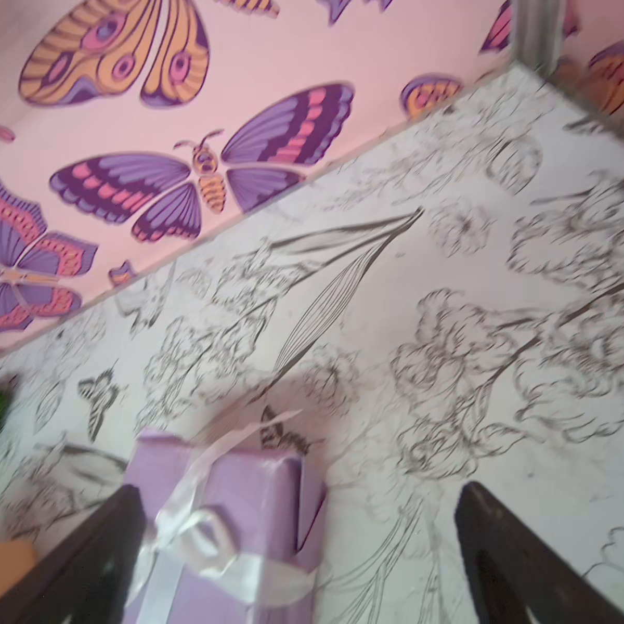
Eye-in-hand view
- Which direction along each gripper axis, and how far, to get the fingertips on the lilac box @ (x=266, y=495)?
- 0.019 m to the left, 0.096 m down, 0.074 m forward
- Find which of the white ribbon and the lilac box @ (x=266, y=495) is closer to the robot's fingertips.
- the lilac box
